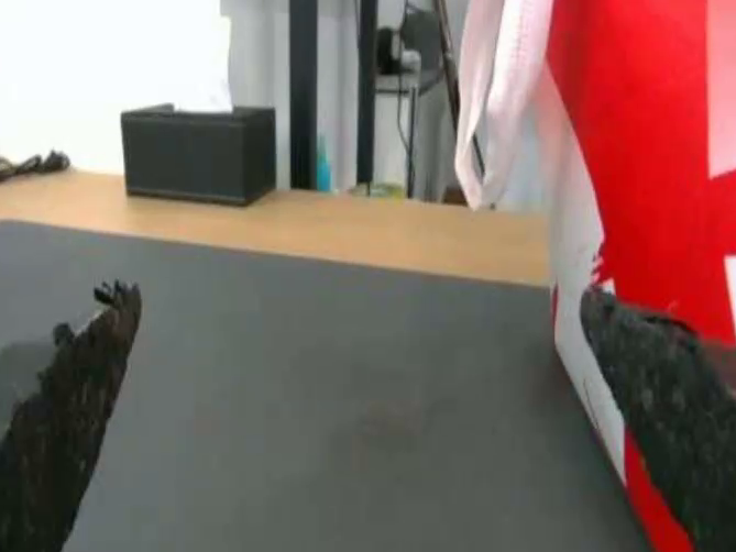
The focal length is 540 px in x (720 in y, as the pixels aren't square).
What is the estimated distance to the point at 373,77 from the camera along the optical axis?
1.50 meters

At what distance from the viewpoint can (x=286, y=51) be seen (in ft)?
3.56

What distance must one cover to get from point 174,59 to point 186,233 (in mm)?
327

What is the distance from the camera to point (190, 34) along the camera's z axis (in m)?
0.78

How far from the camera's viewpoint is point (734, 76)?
19.2 cm

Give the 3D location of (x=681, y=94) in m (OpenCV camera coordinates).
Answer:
(0.114, -0.050, 0.207)

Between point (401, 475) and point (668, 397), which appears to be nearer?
point (668, 397)

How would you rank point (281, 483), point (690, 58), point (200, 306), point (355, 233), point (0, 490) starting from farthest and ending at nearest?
point (355, 233)
point (200, 306)
point (281, 483)
point (690, 58)
point (0, 490)

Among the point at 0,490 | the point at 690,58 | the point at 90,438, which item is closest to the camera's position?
the point at 0,490

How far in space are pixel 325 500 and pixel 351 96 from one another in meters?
1.31

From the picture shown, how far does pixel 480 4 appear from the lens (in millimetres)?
315

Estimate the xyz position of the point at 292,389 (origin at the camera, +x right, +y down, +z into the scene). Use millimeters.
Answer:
(-53, 60, 371)

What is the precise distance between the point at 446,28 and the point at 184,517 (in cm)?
263.2

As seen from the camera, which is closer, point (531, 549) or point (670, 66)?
point (670, 66)

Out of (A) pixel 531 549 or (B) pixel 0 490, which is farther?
(A) pixel 531 549

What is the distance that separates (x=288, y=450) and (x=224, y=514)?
5.4 centimetres

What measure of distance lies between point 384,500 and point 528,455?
94 mm

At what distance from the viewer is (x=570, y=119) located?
0.26 meters

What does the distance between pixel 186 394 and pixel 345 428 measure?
0.11m

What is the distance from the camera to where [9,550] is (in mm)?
72

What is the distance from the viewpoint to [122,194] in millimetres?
802

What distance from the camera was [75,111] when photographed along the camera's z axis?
92.5 centimetres

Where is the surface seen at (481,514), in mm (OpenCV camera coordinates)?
(59, 93, 282)
